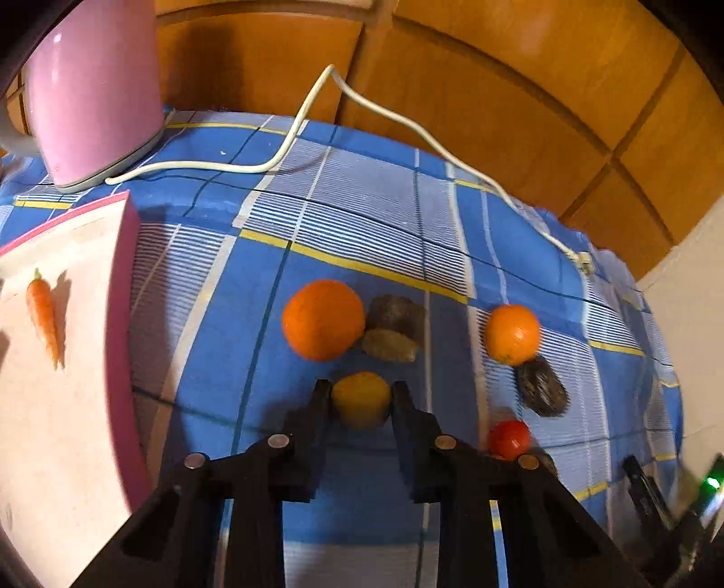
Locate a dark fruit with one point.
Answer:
x=542, y=391
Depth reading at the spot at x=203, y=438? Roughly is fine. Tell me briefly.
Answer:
That's 102 mm.
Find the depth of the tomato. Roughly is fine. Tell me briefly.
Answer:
129 mm.
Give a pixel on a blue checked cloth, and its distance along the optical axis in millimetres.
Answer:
x=235, y=371, 122 mm
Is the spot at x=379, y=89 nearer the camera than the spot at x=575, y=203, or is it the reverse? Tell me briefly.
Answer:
Going with the spot at x=379, y=89.
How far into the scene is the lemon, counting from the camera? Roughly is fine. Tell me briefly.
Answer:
108 mm or so.
